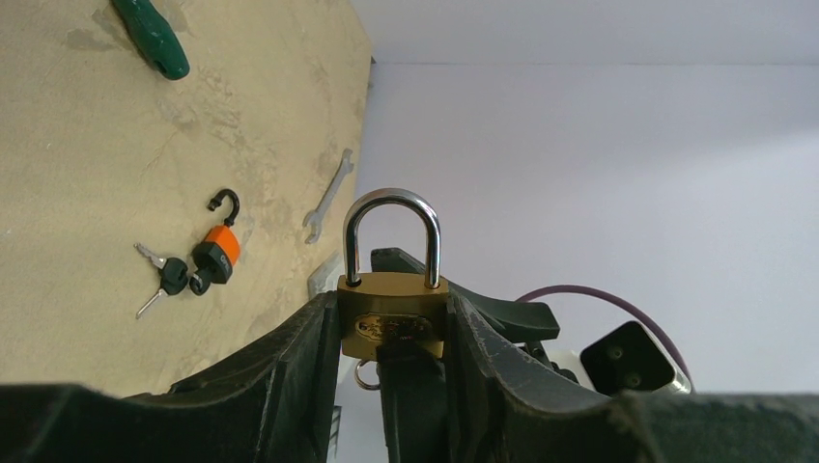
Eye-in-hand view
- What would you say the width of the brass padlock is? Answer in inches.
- About 1.2 inches.
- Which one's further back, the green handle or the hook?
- It would be the hook.
